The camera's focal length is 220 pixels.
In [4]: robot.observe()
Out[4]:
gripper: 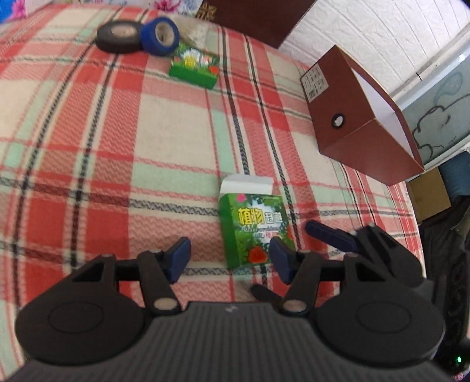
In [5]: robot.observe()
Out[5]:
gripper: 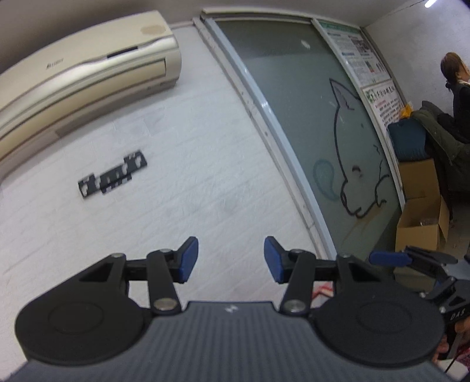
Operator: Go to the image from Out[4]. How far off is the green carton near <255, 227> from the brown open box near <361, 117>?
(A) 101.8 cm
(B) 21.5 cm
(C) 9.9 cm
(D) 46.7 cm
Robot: (B) 21.5 cm
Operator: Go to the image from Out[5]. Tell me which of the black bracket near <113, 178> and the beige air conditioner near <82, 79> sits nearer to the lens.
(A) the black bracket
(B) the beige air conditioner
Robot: (B) the beige air conditioner
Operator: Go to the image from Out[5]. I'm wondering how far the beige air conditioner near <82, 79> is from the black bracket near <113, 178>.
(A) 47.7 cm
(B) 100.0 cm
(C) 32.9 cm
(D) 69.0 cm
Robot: (C) 32.9 cm
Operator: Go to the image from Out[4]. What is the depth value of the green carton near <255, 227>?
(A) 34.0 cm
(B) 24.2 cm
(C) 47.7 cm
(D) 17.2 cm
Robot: (D) 17.2 cm
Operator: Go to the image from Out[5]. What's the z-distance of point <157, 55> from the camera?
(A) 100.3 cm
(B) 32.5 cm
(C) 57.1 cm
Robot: (C) 57.1 cm
